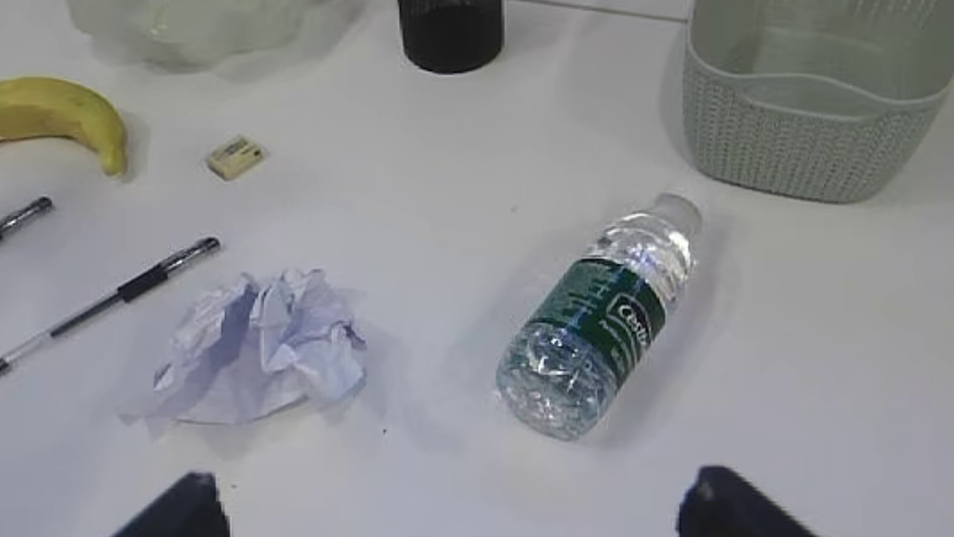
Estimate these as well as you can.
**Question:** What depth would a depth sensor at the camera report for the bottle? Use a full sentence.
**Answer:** The range from the camera to the bottle is 44.0cm.

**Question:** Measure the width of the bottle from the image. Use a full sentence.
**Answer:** The bottle measures 5.9cm across.

